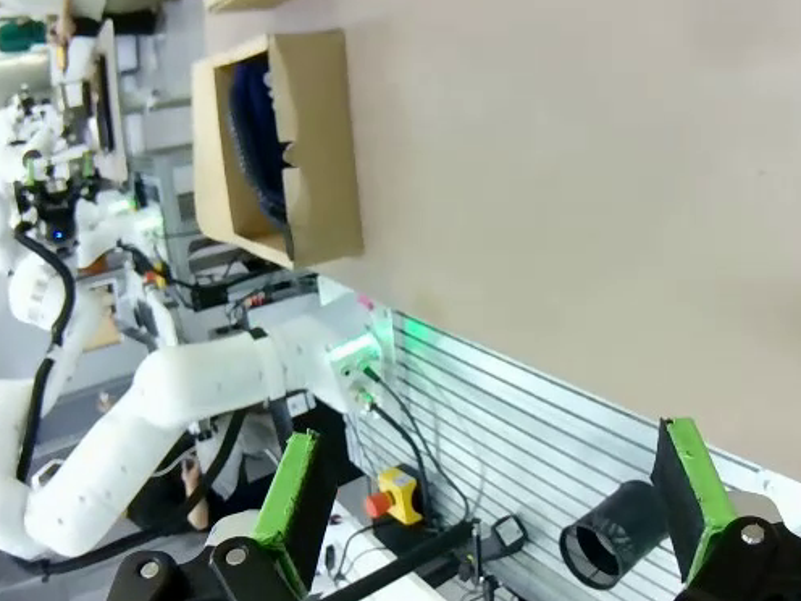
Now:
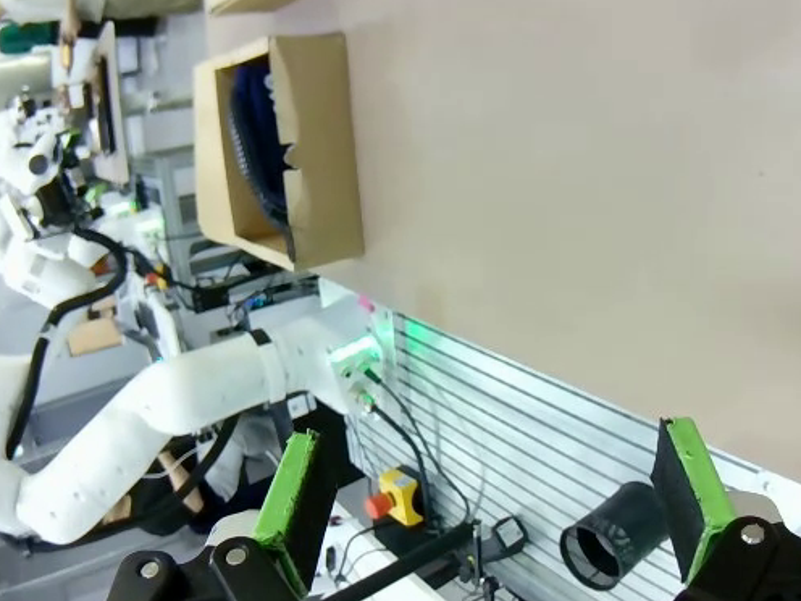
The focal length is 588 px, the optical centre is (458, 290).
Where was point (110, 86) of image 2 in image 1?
[109, 84]
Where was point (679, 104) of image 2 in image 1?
[679, 102]
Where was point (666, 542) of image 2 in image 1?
[666, 540]
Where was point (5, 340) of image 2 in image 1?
[4, 340]
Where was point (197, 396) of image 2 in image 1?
[195, 393]
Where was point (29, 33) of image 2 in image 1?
[28, 31]
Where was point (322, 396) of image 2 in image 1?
[321, 395]
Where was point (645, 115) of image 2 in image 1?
[645, 113]
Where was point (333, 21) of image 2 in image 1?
[332, 19]
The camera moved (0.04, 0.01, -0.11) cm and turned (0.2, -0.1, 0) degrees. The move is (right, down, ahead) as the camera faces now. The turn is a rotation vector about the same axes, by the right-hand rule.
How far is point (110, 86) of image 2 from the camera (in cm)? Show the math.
In image 1: (109, 84)
Lens distortion: too large to triangulate
Depth ≈ 198.1 cm
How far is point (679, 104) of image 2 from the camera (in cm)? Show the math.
In image 1: (679, 102)
Lens distortion: too large to triangulate
Depth ≈ 31.7 cm
